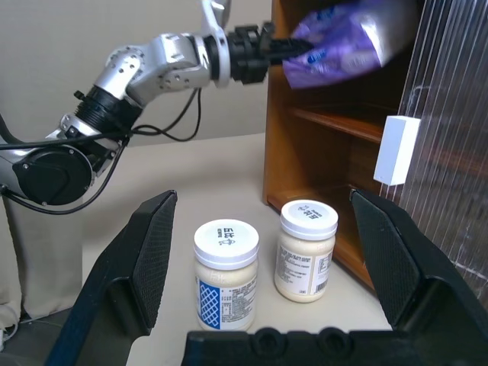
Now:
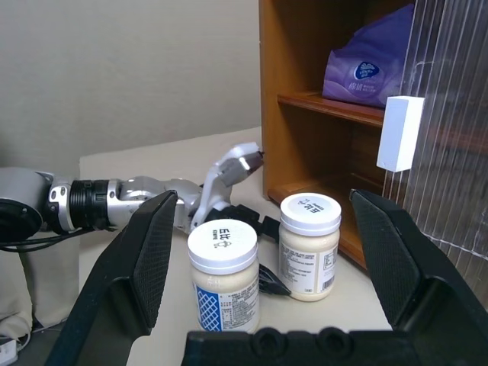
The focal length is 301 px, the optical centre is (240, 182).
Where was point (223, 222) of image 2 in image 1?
[227, 221]
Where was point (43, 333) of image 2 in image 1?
[31, 325]
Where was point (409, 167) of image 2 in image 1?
[403, 182]
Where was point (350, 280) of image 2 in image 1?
[341, 285]
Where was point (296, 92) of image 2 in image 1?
[301, 104]
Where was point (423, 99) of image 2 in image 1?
[419, 120]
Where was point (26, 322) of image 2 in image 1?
[14, 313]
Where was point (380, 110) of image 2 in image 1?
[379, 126]
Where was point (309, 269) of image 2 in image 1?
[305, 271]
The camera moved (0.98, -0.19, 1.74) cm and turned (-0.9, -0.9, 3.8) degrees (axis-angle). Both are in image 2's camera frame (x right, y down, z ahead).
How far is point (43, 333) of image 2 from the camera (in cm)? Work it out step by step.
In image 1: (31, 325)
Lens distortion: small
With the camera's turn undone = (31, 325) rotated by (0.9, 0.9, -3.8) degrees = (49, 331)
Parallax in x = 49 − 43 = 6 px, too small to triangulate
Estimated depth ≈ 101.7 cm
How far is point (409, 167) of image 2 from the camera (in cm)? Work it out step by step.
In image 1: (403, 182)
Lens distortion: small
With the camera's turn undone = (403, 182) rotated by (0.9, 0.9, -3.8) degrees = (409, 166)
Parallax in y = 166 − 167 = -1 px, too small to triangulate
Estimated depth ≈ 24.1 cm
